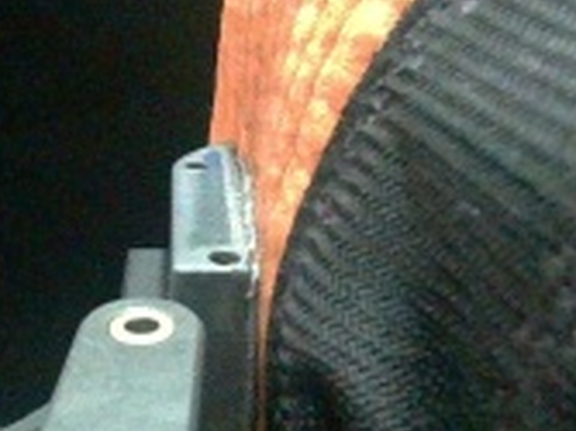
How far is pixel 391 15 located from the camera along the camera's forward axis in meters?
0.073

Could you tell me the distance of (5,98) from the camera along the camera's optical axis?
1260mm

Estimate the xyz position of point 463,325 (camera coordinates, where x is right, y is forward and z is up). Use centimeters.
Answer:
(1.4, 6.5, -0.9)

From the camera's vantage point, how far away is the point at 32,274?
4.603ft

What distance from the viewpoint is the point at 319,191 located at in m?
0.075

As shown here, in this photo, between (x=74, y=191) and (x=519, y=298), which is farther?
(x=74, y=191)

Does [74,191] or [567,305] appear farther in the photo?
[74,191]

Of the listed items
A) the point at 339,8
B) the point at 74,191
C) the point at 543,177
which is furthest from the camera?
the point at 74,191

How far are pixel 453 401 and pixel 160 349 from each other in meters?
0.028

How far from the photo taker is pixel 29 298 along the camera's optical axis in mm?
1422

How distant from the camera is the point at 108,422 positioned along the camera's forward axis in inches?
2.55

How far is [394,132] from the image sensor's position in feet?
0.227

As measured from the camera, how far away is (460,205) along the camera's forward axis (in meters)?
0.064

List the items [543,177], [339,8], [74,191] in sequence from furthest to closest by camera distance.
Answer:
1. [74,191]
2. [339,8]
3. [543,177]

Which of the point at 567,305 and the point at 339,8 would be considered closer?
the point at 567,305

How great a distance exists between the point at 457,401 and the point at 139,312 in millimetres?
33

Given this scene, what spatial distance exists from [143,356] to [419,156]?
33mm

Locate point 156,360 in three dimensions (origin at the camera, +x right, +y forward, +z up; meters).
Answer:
(-0.013, 0.073, -0.014)

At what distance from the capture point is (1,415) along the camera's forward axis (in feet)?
4.998

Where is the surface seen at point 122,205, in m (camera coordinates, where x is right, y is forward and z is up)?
(-0.308, 1.361, 0.019)

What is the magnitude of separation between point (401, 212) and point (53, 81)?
128.4 centimetres
